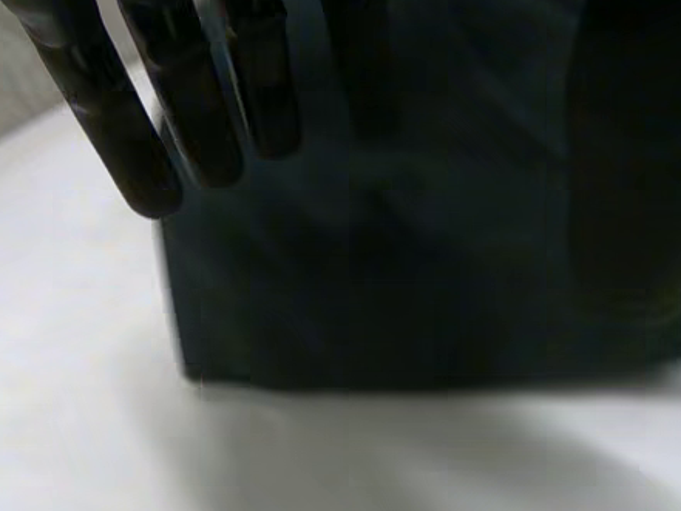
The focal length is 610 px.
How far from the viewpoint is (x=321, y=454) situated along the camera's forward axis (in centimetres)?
30.5

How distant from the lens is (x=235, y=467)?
309mm

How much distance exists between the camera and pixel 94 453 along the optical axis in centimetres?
33.3

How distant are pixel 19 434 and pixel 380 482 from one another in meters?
0.22

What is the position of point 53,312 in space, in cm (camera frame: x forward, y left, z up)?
(42.9, 20.3, -4.1)

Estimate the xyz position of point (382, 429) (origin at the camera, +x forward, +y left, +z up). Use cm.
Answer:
(30.8, -2.1, -8.9)

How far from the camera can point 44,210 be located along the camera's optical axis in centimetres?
54.0

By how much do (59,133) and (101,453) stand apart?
437 mm

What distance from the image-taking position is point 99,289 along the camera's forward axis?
0.44 metres

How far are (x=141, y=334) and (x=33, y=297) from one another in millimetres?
112

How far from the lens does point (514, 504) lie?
0.27 meters

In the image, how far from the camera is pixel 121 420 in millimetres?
346

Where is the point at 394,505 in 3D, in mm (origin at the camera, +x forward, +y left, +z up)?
(279, -25, -117)

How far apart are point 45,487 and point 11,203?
12.97 inches

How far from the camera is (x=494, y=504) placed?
269mm

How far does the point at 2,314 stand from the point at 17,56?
383 millimetres

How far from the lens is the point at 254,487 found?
0.983 ft
